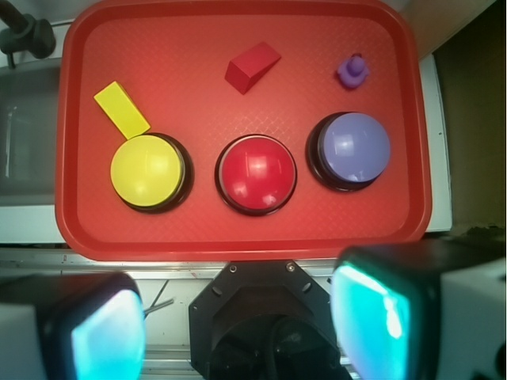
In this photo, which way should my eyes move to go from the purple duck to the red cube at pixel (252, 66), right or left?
left

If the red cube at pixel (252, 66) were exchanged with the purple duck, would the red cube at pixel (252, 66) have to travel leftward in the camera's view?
no

